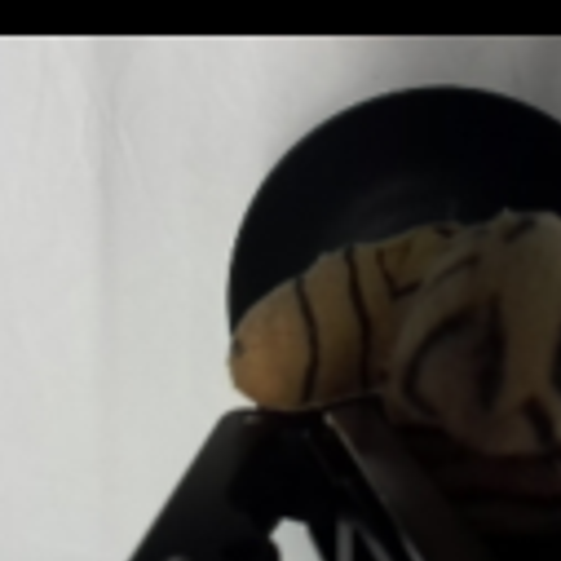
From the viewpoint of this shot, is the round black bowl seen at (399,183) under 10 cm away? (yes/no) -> no
